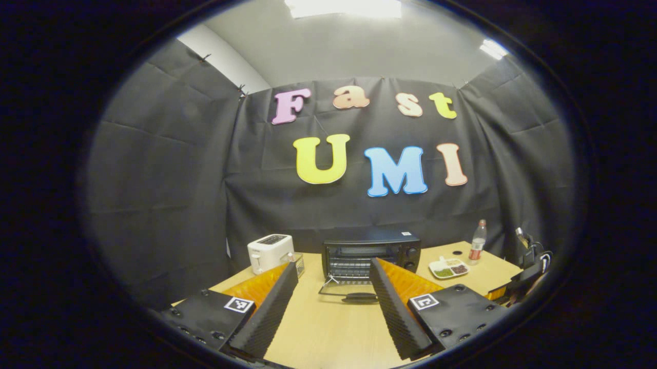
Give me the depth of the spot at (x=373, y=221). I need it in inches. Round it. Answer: 35 inches.
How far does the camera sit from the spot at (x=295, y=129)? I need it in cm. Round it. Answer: 103 centimetres.
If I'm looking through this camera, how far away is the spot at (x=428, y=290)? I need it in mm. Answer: 73 millimetres.
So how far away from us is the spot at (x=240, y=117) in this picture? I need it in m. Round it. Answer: 1.07 metres.
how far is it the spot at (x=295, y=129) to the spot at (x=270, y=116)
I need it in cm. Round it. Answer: 29 centimetres.
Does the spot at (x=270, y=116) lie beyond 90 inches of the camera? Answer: No.
